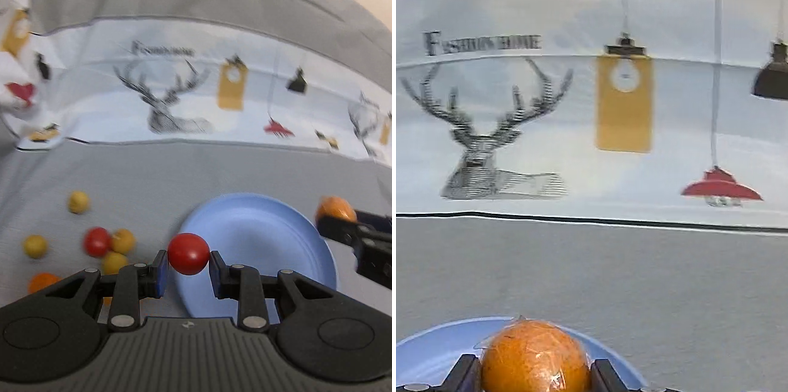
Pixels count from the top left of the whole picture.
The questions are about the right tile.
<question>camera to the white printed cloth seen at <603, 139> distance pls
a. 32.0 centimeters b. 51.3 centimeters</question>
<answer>b</answer>
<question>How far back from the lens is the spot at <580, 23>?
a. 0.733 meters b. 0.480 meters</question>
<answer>b</answer>
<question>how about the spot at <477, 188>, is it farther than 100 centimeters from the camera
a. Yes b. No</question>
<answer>b</answer>
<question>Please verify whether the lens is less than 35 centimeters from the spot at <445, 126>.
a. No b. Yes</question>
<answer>a</answer>
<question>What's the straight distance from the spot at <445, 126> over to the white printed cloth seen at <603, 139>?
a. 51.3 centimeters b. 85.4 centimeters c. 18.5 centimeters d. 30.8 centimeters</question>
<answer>c</answer>
